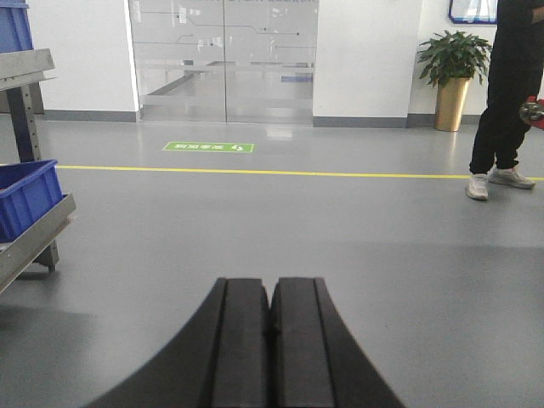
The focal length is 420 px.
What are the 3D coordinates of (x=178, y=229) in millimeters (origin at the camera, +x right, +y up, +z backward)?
(-427, -224, -2177)

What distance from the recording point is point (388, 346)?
4.609 ft

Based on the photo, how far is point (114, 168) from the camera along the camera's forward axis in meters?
3.079

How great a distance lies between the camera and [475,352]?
1.385m

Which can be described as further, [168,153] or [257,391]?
[168,153]

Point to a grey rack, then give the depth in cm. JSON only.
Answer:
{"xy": [34, 239], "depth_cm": 145.6}

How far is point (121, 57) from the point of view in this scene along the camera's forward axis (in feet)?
13.848

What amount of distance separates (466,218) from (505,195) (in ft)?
1.625

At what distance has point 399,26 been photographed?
12.890ft

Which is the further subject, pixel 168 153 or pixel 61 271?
pixel 168 153

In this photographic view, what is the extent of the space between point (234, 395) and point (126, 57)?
178.94 inches

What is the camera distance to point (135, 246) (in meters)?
2.013

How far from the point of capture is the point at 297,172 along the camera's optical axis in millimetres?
2999

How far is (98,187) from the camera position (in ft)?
8.934

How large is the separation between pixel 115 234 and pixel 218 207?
1.941ft

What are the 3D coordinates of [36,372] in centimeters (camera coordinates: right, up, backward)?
(-68.9, -57.5, -130.1)

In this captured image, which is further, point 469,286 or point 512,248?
point 512,248

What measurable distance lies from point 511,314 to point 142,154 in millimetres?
2730
